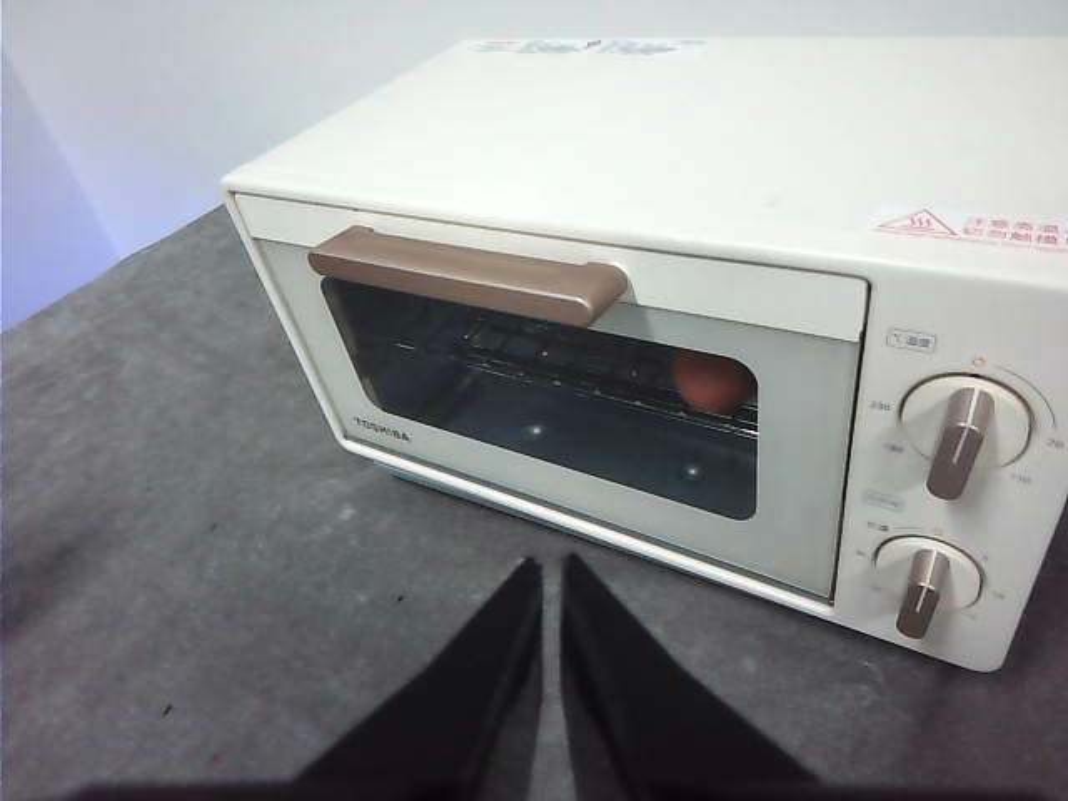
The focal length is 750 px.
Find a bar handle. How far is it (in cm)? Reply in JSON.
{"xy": [469, 276], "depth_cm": 27.2}
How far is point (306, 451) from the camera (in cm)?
51.3
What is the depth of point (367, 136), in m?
0.368
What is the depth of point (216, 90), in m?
0.942
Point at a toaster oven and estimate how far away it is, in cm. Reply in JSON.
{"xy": [668, 201], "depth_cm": 26.6}
